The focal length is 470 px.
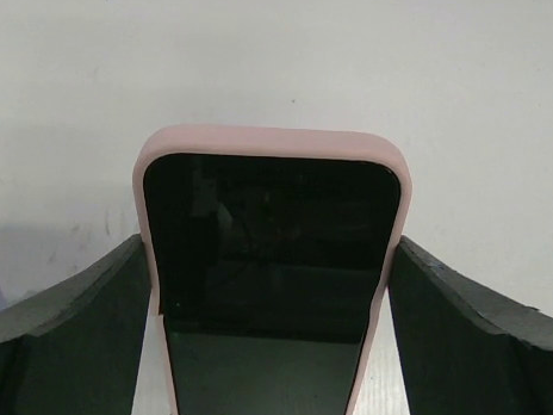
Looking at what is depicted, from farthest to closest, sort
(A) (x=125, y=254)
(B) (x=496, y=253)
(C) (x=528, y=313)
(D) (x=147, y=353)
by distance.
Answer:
1. (B) (x=496, y=253)
2. (D) (x=147, y=353)
3. (A) (x=125, y=254)
4. (C) (x=528, y=313)

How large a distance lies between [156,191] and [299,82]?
241 mm

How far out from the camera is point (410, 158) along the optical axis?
0.326m

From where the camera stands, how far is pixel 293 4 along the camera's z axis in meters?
0.359

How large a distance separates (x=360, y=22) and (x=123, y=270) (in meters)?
0.307

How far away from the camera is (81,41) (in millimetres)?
343

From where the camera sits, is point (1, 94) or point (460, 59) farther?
point (460, 59)

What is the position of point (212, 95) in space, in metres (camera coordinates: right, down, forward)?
(-0.046, -0.080, 0.334)

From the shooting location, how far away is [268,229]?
5.01 inches

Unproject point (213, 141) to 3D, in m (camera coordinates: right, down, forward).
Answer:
(-0.015, -0.016, 0.113)

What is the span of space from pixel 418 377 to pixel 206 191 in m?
0.070

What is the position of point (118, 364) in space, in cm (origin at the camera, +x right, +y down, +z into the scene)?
(-3.7, 3.6, 11.0)

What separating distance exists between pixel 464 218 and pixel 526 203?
47mm

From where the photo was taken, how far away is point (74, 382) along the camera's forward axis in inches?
3.41

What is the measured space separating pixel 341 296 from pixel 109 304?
0.069 m

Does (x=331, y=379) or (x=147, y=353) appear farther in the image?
(x=147, y=353)

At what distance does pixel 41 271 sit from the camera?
0.969 ft

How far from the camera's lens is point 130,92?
1.092 feet

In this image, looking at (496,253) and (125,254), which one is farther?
(496,253)

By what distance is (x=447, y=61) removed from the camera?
349 millimetres

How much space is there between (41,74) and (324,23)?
8.42 inches

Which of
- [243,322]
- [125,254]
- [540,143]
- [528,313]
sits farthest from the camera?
[540,143]

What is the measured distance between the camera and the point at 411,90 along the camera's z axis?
1.118 ft
